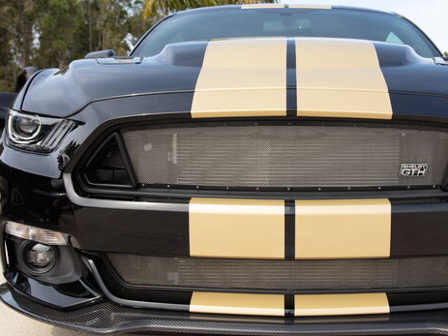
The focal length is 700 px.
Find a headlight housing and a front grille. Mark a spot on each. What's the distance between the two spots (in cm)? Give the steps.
Headlight housing: at (36, 132), depth ~ 209.8 cm
Front grille: at (290, 274), depth ~ 202.2 cm
Offset in the image plane ~ 87.0 cm
Depth offset = 209.8 - 202.2 = 7.6 cm
Straight-line distance = sqrt(offset in the image plane**2 + depth offset**2) = sqrt(87.0**2 + 7.6**2) = 87.3 cm
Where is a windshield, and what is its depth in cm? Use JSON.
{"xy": [285, 28], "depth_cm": 334.4}
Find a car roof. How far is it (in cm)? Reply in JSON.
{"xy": [284, 5], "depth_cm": 357.8}
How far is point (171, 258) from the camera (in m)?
2.027
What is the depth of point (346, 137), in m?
2.051
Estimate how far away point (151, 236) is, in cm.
197.7
